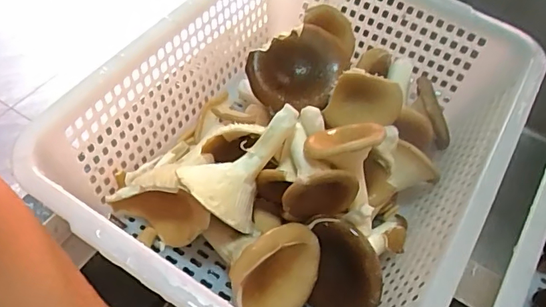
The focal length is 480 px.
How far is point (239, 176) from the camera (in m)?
0.355
